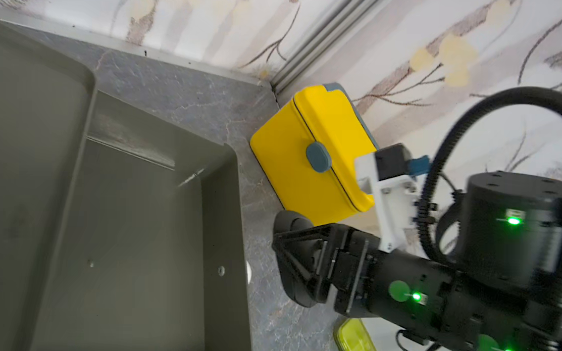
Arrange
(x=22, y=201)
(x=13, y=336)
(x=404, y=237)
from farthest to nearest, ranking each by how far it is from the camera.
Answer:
1. (x=404, y=237)
2. (x=22, y=201)
3. (x=13, y=336)

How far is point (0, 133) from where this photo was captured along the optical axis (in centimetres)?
15.1

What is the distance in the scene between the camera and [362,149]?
62.9 centimetres

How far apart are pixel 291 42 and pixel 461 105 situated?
1.189 ft

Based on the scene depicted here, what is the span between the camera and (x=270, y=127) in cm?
60.4

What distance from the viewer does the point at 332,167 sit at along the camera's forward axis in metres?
0.574

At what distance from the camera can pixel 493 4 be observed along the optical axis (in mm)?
627

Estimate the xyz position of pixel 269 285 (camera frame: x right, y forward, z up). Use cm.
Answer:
(-2.0, 53.5, -16.2)

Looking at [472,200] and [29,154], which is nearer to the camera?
[29,154]

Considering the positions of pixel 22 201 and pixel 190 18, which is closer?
pixel 22 201

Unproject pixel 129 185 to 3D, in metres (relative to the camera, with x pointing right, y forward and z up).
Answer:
(-0.123, 0.258, -0.008)

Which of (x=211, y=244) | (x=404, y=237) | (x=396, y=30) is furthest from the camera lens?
(x=396, y=30)

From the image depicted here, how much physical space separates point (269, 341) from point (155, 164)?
319 millimetres

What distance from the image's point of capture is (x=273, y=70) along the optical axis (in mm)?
853

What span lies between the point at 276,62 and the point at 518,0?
0.438m

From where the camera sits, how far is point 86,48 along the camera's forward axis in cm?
46.8

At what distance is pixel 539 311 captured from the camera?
0.222 meters

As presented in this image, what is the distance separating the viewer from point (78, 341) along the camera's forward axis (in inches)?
7.33

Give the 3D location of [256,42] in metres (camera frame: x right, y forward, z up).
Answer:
(-0.057, 0.739, 0.267)

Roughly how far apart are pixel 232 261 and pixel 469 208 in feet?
0.532

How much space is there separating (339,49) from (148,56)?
0.424 m

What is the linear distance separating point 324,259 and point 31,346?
21.5 cm

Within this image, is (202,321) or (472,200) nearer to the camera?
(472,200)
